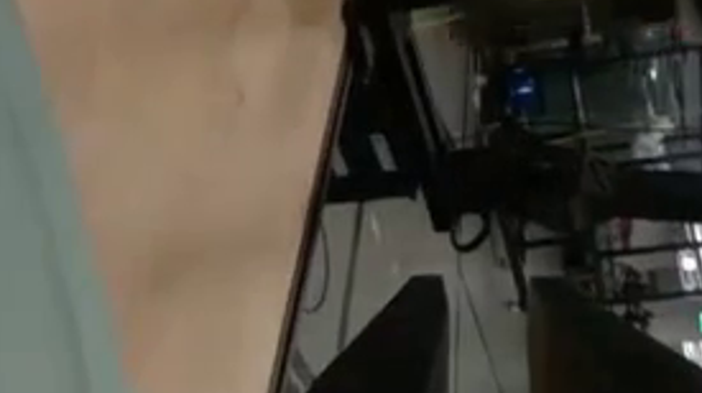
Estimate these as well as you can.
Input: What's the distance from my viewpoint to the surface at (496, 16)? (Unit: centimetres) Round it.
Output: 12cm
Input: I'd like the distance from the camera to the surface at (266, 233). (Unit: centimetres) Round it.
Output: 44cm
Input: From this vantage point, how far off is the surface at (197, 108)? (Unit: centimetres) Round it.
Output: 38cm
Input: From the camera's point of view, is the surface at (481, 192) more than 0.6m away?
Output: Yes
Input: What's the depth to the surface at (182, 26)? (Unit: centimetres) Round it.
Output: 37cm
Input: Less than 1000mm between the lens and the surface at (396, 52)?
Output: Yes
